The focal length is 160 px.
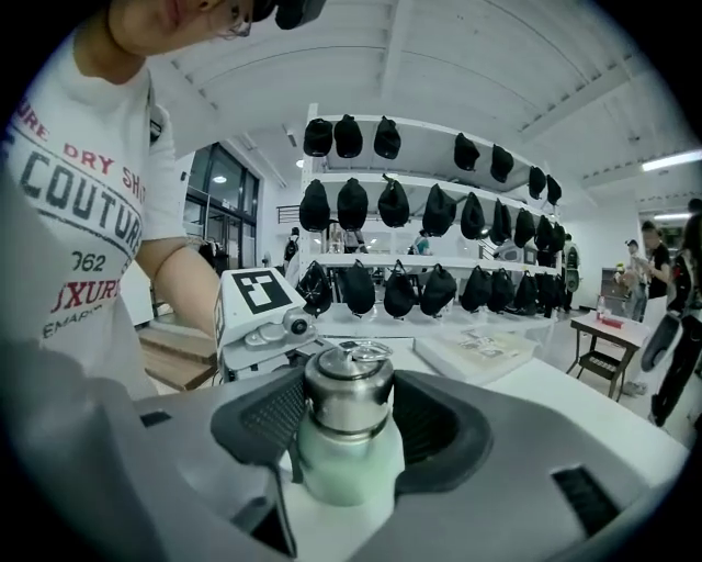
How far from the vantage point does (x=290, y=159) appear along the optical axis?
4685 millimetres

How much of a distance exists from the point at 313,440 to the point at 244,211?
6535 millimetres

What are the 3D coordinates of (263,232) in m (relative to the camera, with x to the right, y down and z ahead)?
(-3.298, -2.111, 5.680)

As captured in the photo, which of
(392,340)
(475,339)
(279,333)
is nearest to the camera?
(279,333)

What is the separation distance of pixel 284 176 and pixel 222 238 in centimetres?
363.8

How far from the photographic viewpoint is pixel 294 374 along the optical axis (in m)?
0.10

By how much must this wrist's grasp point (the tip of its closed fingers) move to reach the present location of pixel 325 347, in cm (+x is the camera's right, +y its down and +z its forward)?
(-2.2, 1.4, 7.5)

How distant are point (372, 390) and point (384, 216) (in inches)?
31.13

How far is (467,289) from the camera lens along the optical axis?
78.4cm

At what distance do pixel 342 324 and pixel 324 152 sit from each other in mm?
920

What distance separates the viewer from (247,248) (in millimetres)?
5213

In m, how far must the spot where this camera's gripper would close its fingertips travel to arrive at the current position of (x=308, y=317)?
0.07

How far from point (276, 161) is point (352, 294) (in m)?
6.46

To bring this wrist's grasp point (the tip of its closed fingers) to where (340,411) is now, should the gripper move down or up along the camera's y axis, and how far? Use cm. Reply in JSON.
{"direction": "down", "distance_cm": 2.7}

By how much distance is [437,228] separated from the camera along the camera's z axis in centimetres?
75.4

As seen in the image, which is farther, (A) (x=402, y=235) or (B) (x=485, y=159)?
(A) (x=402, y=235)

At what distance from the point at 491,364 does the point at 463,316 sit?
0.93 meters

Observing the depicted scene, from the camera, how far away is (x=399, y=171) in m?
1.28

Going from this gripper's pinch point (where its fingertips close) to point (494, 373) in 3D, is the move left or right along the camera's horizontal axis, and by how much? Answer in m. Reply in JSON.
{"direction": "right", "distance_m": 0.261}

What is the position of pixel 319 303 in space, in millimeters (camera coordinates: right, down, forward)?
(-151, 74, 786)

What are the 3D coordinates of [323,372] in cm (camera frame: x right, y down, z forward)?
(-1.8, 5.4, 9.9)

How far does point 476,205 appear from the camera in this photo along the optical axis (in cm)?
71.8

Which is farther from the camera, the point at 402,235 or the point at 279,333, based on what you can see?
the point at 402,235

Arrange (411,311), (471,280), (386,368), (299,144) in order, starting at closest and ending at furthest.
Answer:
(386,368) → (471,280) → (411,311) → (299,144)

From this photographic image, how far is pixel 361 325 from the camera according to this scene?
2.842 ft

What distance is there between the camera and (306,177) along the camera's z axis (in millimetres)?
740

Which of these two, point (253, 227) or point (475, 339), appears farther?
point (253, 227)
